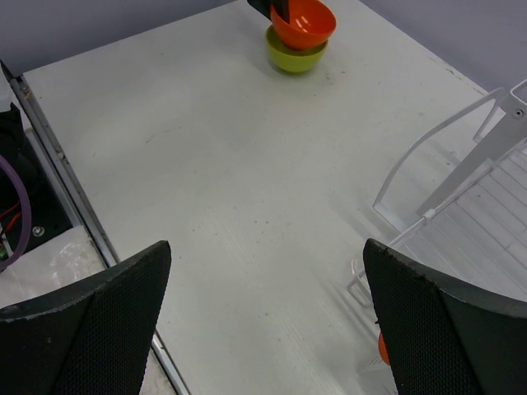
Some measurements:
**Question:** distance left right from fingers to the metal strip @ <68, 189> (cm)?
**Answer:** 28.8 centimetres to the left

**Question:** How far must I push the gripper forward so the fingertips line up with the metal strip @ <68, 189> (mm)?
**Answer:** Approx. 227 millimetres

